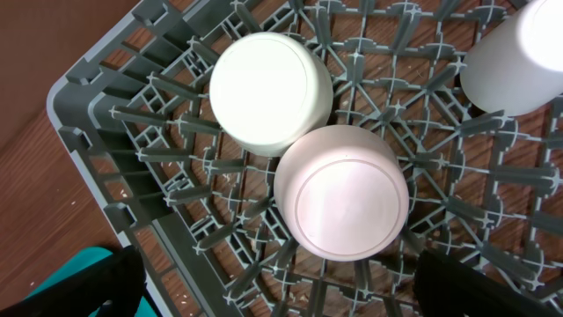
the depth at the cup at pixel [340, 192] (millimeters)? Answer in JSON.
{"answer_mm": 217}
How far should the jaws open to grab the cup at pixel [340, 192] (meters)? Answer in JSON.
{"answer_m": 0.099}
